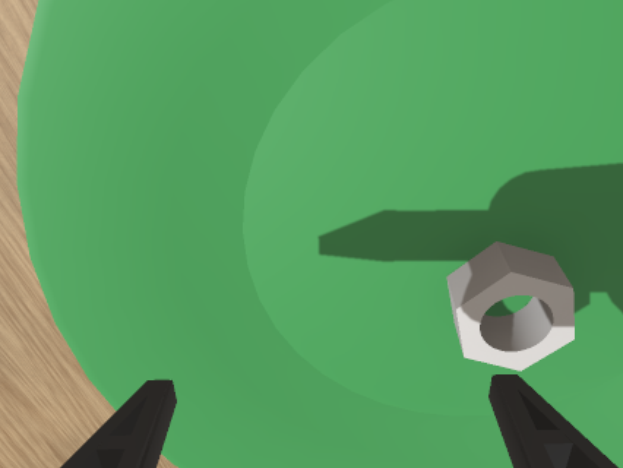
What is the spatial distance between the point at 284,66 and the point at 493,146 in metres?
0.060

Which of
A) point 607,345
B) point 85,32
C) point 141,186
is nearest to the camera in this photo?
point 85,32

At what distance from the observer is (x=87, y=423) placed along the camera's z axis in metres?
0.216

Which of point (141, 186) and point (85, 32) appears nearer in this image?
point (85, 32)

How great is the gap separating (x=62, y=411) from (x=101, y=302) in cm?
8.0

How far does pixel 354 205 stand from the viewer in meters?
0.159

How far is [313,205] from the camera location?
16.0 centimetres

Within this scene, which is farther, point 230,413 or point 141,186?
point 230,413

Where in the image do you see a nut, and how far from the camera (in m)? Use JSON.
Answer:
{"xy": [521, 326], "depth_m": 0.169}

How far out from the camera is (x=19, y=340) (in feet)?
0.644

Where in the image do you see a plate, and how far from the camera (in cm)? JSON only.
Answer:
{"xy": [340, 215], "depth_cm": 16.1}

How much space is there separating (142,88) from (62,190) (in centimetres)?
3.4

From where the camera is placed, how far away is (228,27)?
5.17 inches

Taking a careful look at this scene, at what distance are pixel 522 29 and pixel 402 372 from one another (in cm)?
11.4

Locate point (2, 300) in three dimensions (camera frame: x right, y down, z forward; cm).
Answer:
(-10.5, 2.3, 18.8)

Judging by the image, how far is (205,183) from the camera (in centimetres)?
15.5

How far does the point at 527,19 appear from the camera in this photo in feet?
0.437

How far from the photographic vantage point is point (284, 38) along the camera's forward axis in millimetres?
135

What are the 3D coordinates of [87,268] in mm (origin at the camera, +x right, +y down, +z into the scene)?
(-63, 10, 155)
